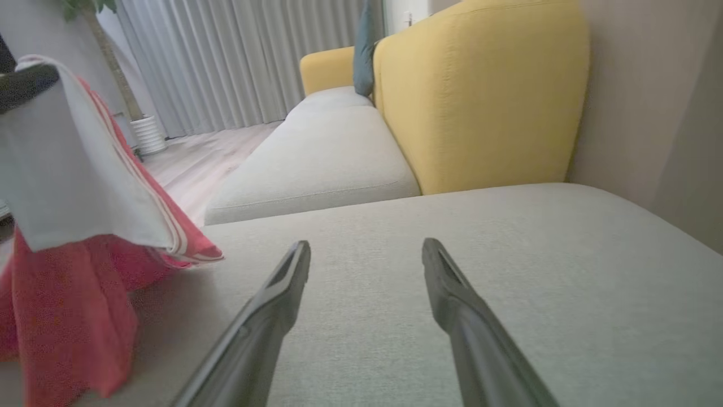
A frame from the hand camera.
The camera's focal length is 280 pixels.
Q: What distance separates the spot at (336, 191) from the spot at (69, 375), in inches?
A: 20.9 in
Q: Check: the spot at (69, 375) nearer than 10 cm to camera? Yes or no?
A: no
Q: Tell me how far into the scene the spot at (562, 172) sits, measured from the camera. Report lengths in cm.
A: 60.7 cm
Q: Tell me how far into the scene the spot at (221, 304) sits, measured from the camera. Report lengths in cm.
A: 31.8 cm
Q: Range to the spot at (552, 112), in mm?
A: 529 mm
